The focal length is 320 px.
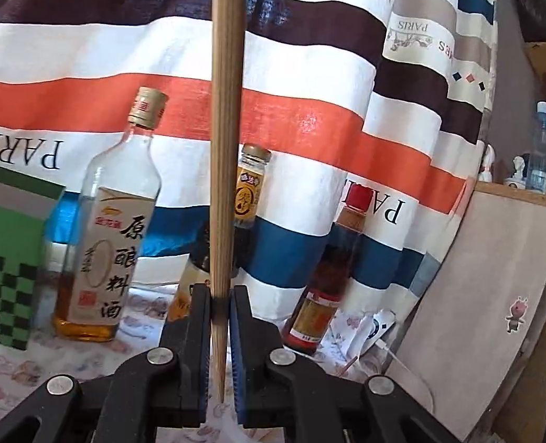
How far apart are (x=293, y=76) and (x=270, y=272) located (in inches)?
8.70

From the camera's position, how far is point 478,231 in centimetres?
43.1

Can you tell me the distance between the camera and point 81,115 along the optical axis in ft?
0.902

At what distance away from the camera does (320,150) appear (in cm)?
32.9

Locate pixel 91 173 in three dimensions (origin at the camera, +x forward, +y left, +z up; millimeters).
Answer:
(246, 156, 42)

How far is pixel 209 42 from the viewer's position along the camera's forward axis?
290mm

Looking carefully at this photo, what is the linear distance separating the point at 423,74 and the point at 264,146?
27.6 cm

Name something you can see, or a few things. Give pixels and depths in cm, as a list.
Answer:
- chopstick (228,112): 6.9 cm

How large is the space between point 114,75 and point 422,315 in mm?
548

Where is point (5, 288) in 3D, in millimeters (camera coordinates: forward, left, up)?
(187, 208, -57)

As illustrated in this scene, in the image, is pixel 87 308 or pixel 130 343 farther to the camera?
pixel 130 343

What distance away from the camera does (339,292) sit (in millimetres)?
451

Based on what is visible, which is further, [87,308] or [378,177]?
[378,177]

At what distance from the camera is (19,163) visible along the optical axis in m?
0.260

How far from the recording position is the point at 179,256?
372 mm

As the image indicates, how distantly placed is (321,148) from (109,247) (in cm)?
23.1

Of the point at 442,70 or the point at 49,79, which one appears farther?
the point at 442,70

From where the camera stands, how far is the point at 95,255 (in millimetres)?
252
